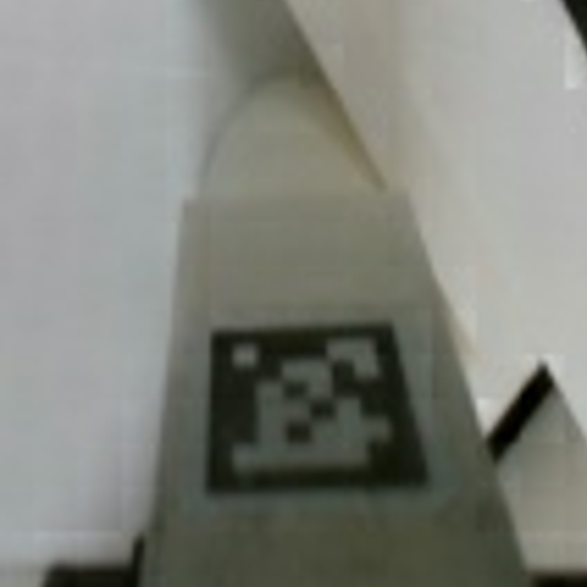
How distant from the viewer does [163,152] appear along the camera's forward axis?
15.0 centimetres

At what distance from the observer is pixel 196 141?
0.15 m

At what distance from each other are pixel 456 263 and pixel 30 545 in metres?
0.09

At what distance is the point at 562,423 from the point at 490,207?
3.6 centimetres

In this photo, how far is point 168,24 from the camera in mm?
145

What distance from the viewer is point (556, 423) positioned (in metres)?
0.15

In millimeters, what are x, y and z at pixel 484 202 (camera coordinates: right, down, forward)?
(27, -7, 123)

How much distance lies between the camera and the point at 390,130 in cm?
12.1

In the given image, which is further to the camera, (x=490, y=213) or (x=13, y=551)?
(x=13, y=551)

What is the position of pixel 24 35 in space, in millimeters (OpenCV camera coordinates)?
(-46, -25, 146)

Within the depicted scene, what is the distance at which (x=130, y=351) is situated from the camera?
0.16m

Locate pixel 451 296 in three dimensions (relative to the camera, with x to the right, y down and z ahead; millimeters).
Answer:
(23, 0, 126)

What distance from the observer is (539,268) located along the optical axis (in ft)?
0.41

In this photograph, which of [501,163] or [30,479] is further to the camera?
[30,479]

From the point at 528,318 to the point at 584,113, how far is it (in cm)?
1.8

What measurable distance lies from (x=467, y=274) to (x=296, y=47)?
38 millimetres

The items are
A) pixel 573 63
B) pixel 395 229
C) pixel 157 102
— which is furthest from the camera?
pixel 157 102

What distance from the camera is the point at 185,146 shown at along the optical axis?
0.491 ft

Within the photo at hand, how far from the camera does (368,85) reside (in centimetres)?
12.0

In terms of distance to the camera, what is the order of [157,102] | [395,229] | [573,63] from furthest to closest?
[157,102] → [573,63] → [395,229]

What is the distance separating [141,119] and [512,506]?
0.242 feet

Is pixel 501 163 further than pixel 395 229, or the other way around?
pixel 501 163
